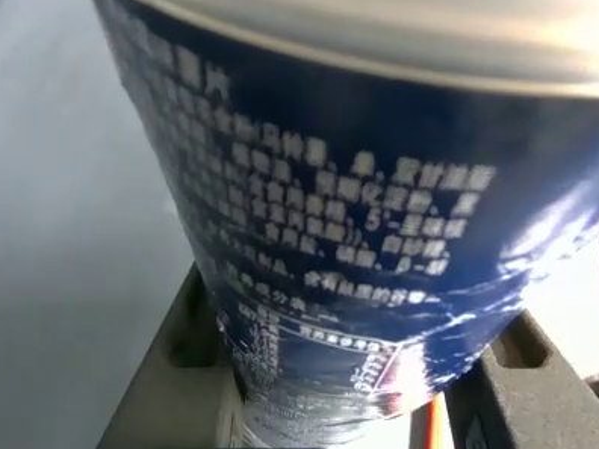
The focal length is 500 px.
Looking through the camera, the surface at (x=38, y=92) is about 29.1cm away.
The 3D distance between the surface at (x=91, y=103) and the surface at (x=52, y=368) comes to 15.3cm.
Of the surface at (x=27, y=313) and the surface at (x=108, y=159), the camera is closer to the surface at (x=27, y=313).
